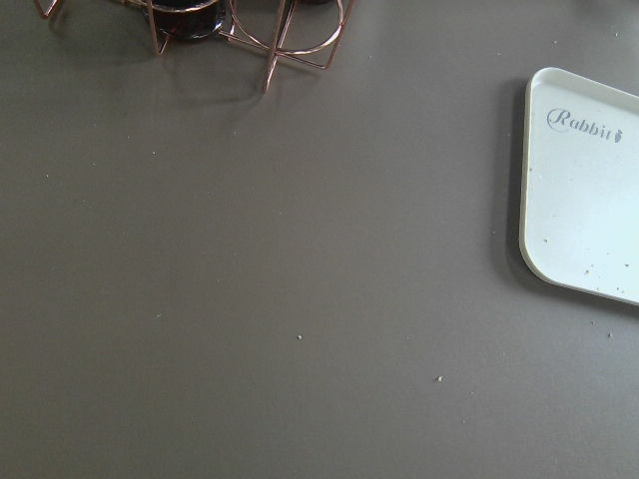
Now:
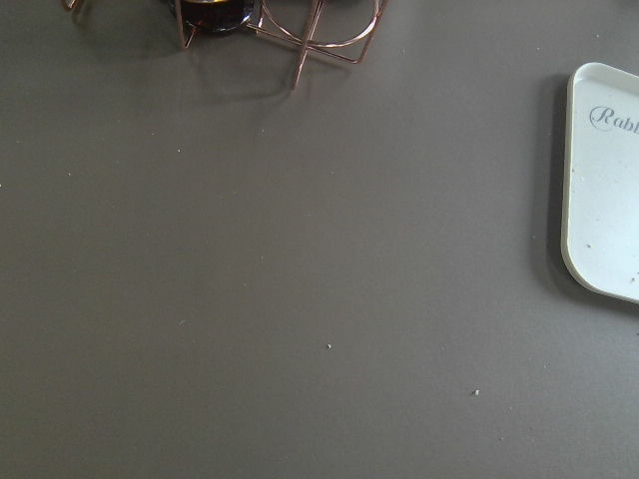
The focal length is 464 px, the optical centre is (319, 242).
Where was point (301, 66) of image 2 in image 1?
[271, 71]
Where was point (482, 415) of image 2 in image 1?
[445, 400]
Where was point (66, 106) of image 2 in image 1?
[43, 110]
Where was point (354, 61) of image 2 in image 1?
[323, 67]
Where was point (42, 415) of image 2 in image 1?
[22, 407]
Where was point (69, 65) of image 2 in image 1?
[46, 71]
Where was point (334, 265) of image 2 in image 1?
[304, 261]
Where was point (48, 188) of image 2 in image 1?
[26, 189]
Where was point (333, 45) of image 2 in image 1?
[301, 52]
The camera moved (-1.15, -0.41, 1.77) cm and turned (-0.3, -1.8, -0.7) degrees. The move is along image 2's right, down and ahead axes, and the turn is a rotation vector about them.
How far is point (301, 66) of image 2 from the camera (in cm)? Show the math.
Match in image 1: (271, 71)
Lens distortion: small
Corrected for the turn = (271, 71) rotated by (0.3, 1.8, 0.7) degrees = (288, 68)
Parallax in x = 288 - 301 = -13 px
Pixels from centre = 288 - 319 = -31 px
Depth = (focal length × move right - pixels from centre × move ahead) / parallax = (464 × (-1.15) - (-31) × 1.77) / (-13) = (-533.6 - (-54.87)) / (-13) = -478.73 / (-13) = 36.8 cm
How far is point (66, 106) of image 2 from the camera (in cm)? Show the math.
Match in image 1: (43, 110)
Lens distortion: small
Corrected for the turn = (43, 110) rotated by (0.3, 1.8, 0.7) degrees = (64, 107)
Parallax in x = 64 - 66 = -2 px, too small to triangulate
Estimated depth ≈ 32.9 cm
